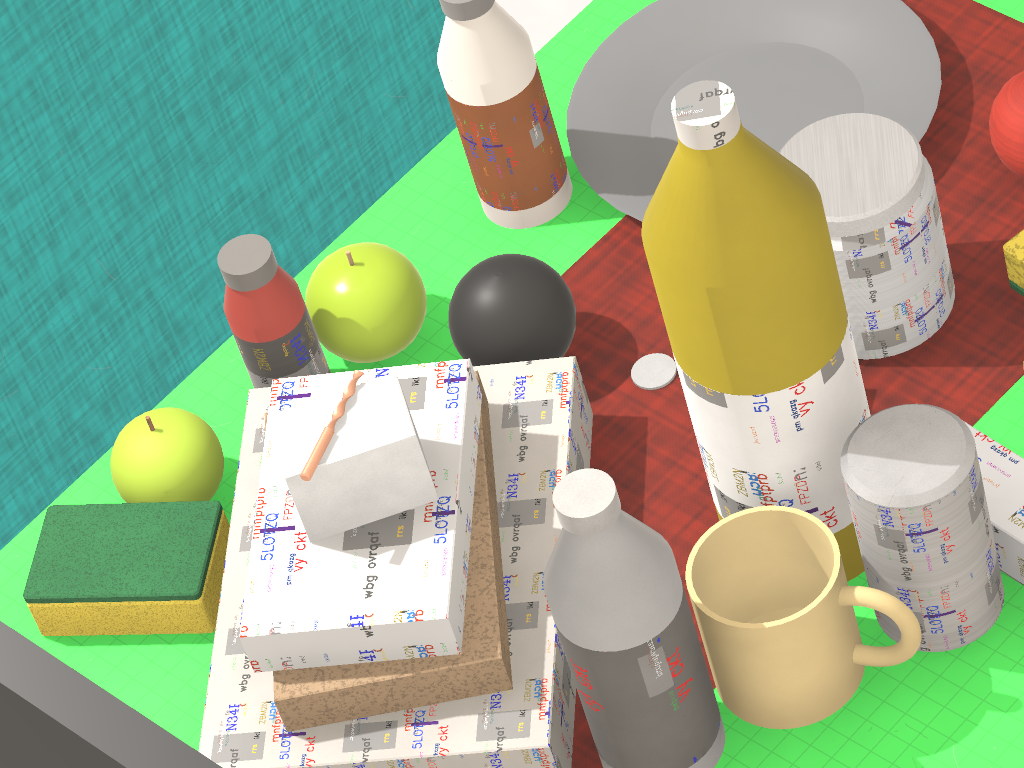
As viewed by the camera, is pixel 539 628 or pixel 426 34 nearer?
pixel 539 628

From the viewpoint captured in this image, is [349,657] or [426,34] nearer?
[349,657]

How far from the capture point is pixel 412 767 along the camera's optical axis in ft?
6.36

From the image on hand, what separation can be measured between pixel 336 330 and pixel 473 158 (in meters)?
0.13

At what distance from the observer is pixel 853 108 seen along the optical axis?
223.2 centimetres

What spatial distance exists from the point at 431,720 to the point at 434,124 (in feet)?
2.96

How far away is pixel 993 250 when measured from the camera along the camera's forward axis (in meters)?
2.14

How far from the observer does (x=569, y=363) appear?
2.09 metres

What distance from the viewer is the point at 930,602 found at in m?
1.93

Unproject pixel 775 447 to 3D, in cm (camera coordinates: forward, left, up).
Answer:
(192.6, -13.0, -3.1)

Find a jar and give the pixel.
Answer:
(880,228)

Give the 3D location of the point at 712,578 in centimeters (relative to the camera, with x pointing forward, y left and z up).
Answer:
(195.9, -10.0, -9.7)

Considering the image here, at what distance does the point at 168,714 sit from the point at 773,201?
1.479ft

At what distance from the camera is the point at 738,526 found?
195.0cm

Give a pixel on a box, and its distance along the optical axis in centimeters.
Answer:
[375, 564], 194.4 centimeters

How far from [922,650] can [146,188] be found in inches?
31.61

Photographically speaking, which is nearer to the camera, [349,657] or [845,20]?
[349,657]

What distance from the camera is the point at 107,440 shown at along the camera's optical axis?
2.65 meters

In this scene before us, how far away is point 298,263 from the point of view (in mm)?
2725
